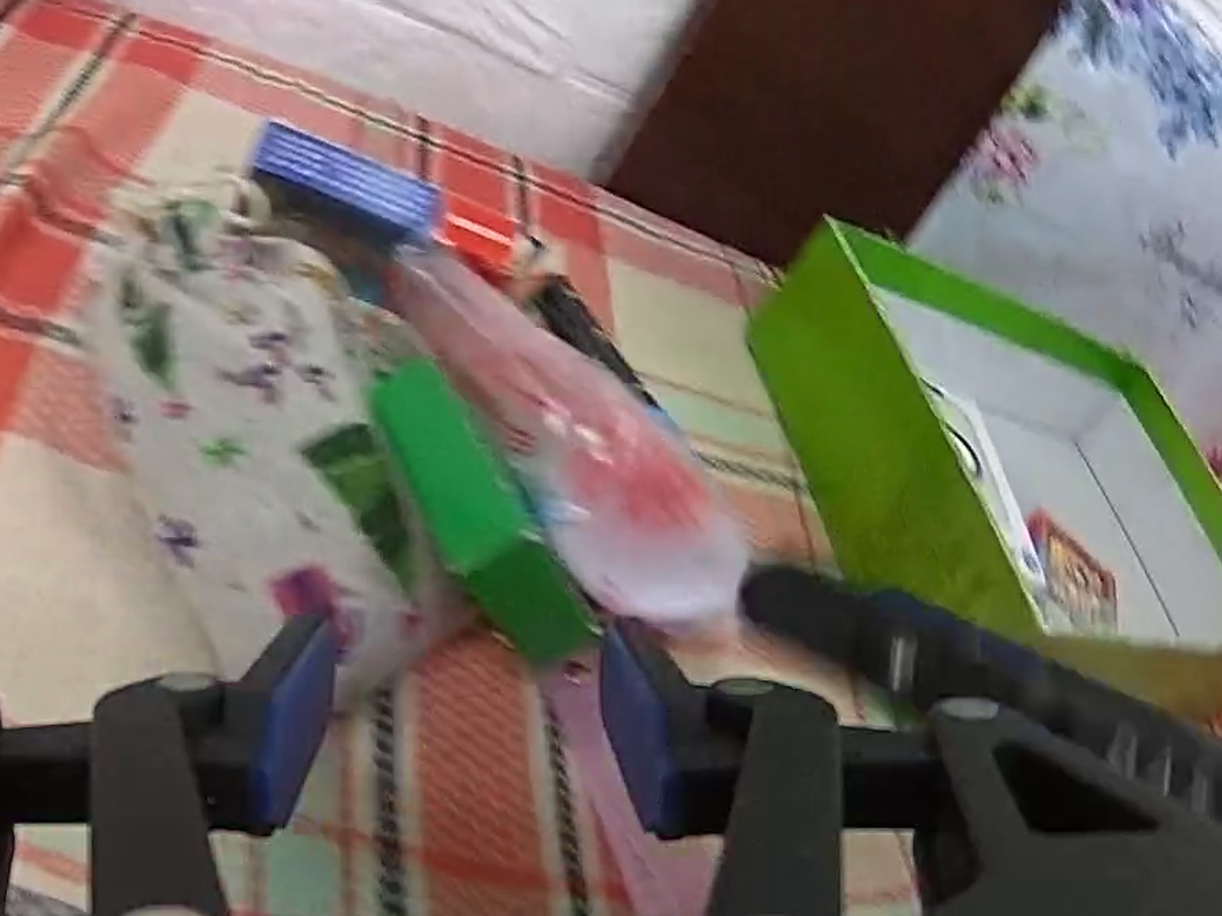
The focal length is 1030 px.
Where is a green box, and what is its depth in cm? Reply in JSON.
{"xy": [480, 519], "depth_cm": 20.6}
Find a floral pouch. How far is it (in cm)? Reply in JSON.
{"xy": [245, 409], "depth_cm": 21.1}
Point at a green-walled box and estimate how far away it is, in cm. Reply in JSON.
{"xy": [893, 423], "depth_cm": 33.4}
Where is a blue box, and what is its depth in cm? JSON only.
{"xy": [349, 182], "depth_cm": 28.2}
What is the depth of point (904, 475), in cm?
32.3
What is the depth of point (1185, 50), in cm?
42.0
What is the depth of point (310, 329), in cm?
22.8
